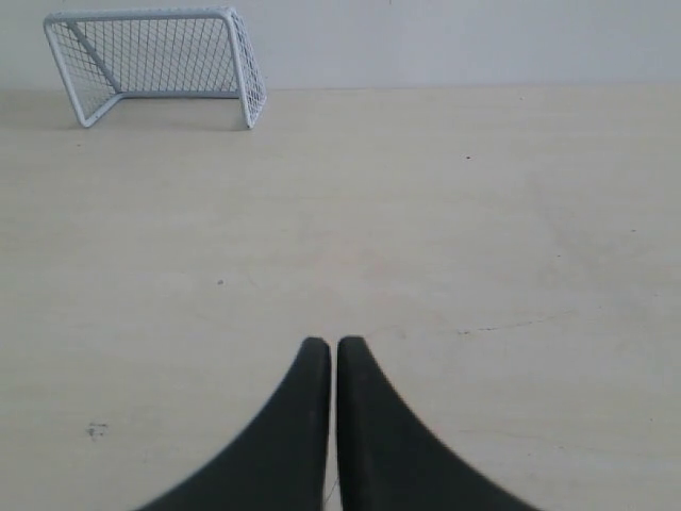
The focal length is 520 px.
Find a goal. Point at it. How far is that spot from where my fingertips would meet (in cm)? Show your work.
Where the fingertips would meet: pixel (336, 373), depth ≈ 12.0 cm
Goal: pixel (114, 55), depth ≈ 64.4 cm
Forward = object depth - fingertip depth = 64.4 - 12.0 = 52.4 cm
Right of the fingertips ≈ -27.3 cm
Down from the fingertips ≈ -24.9 cm
Distance = sqrt(forward^2 + right^2 + down^2) = sqrt(52.4^2 + (-27.3)^2 + (-24.9)^2) = 64.1 cm
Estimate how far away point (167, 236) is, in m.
0.44
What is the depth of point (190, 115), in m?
0.64
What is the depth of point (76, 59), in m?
0.60
